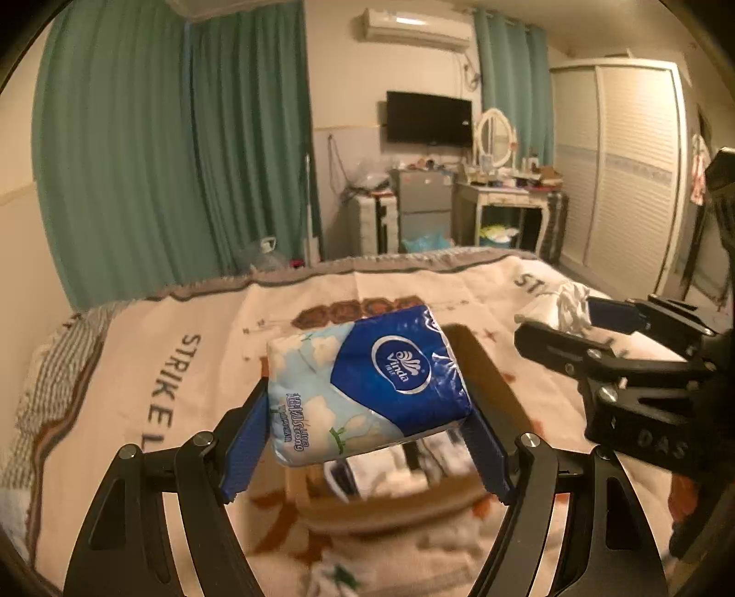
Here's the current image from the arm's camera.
Compare the depth of point 411,281 and point 513,199. Which is farther? Return JSON.
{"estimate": "point 513,199"}
Tell me: point 219,247 or the open cardboard box @ 487,368, which is nearer the camera? Return JSON.
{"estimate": "open cardboard box @ 487,368"}
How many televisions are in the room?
There is one television, mounted on the far wall.
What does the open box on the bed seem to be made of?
It seems to be made of brown cardboard.
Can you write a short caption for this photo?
A gripper holds a blue Vinda tissue pack above an open box on a bed in a bedroom.
